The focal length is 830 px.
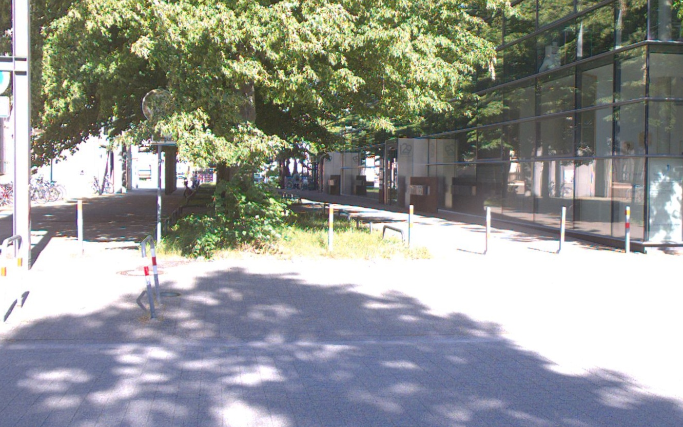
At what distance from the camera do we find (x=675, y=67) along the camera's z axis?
56.8ft

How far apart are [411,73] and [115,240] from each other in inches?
291

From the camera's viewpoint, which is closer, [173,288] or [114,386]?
[114,386]

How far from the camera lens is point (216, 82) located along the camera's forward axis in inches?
529

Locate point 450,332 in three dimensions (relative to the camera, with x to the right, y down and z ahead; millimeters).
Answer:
(1218, 1263, 9217)

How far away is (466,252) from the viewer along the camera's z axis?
648 inches

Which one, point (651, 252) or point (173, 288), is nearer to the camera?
point (173, 288)

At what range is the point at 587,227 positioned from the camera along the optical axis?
74.3ft

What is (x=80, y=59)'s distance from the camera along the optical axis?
1542 cm

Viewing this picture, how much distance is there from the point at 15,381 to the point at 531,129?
20.0m

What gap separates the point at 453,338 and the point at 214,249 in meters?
6.86

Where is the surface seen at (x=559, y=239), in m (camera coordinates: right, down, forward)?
(4.99, 0.58, 18.77)

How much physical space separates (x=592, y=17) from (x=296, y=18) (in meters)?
12.3

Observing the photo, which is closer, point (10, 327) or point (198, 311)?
point (10, 327)

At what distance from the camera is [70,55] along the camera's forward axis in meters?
15.4

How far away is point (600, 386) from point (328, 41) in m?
6.77

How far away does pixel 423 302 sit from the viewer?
11.0m

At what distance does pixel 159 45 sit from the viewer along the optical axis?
1195 centimetres

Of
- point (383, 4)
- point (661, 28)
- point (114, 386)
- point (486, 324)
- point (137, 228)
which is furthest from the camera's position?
point (137, 228)

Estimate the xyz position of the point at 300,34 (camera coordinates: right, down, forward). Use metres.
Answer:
(-0.58, -2.42, 11.75)

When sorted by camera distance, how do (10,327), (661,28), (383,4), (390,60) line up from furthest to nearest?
(661,28), (390,60), (383,4), (10,327)

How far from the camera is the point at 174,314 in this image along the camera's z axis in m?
9.87

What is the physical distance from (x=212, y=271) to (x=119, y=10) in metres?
4.07
